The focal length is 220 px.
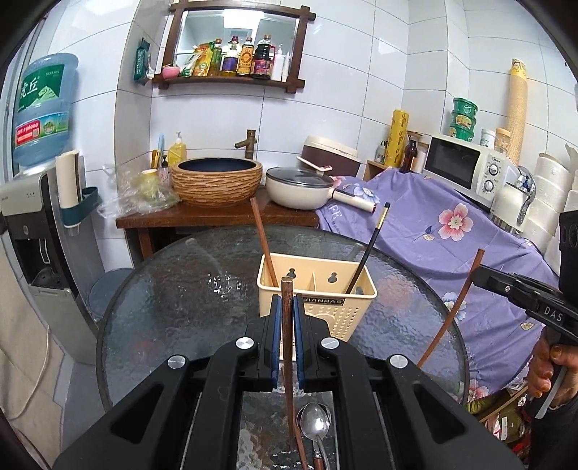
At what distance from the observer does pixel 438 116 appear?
2.877ft

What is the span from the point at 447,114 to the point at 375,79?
1.600 ft

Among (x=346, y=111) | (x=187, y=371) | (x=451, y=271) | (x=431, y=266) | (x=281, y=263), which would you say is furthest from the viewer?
(x=346, y=111)

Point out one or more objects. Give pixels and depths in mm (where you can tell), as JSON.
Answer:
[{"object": "beige utensil caddy", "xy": [318, 289]}, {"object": "metal spoon", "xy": [315, 423], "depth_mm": 212}, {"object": "brown chopstick", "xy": [262, 239], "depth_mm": 287}, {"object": "round glass desk", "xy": [173, 289]}]

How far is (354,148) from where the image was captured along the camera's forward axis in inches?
48.37

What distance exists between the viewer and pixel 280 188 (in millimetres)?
819

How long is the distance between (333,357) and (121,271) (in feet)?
3.333

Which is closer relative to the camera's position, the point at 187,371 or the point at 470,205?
the point at 187,371

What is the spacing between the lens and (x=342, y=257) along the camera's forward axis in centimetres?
61.8

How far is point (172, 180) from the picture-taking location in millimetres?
761

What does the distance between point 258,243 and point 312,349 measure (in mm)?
559

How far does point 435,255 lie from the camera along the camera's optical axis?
70.5 cm

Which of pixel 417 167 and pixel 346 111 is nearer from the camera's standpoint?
pixel 417 167

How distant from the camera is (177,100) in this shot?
2.782 feet

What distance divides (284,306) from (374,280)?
0.477m

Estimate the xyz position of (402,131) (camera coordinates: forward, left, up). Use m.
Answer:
(1.032, -0.653, 0.642)

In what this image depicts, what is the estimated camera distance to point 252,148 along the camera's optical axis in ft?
3.328

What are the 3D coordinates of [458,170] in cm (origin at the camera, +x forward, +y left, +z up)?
(75.3, -78.0, 33.3)
